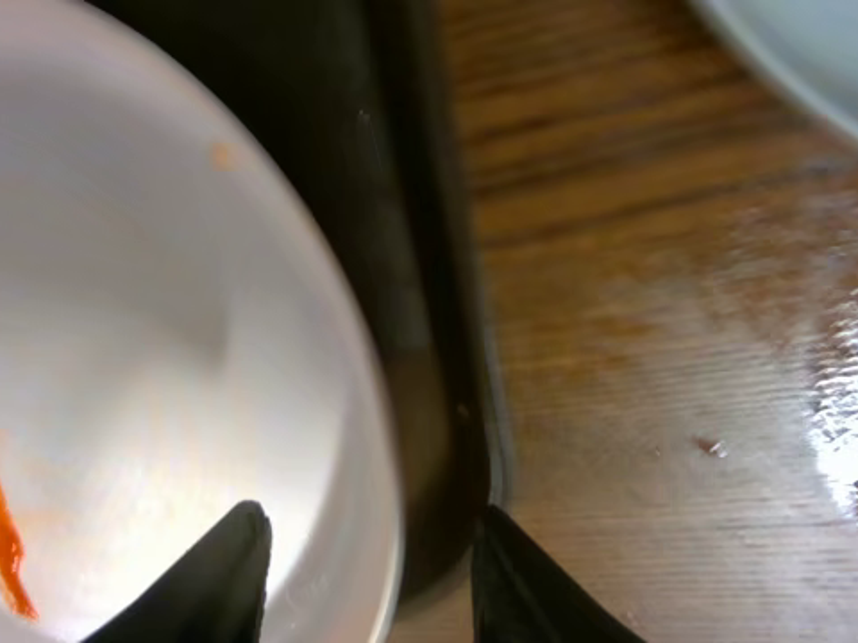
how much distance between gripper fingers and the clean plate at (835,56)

approx. 105 millimetres

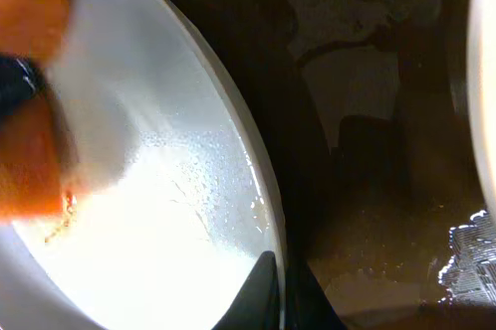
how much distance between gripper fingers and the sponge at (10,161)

approx. 102 millimetres

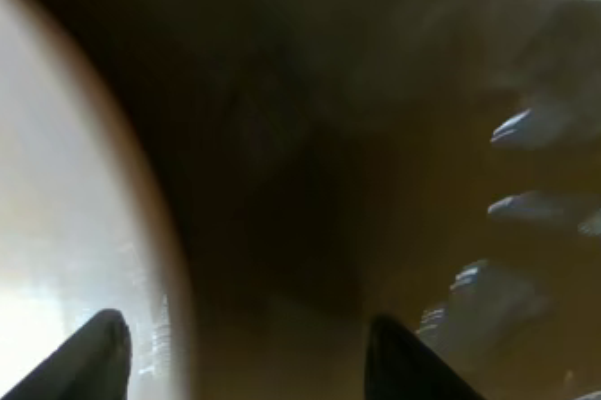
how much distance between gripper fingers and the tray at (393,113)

approx. 45 millimetres

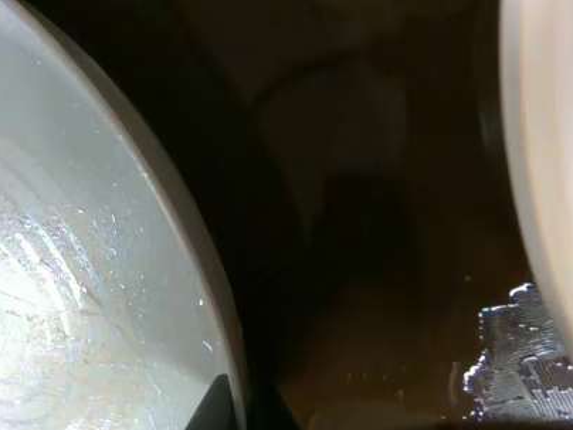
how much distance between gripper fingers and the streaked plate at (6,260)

approx. 68 millimetres

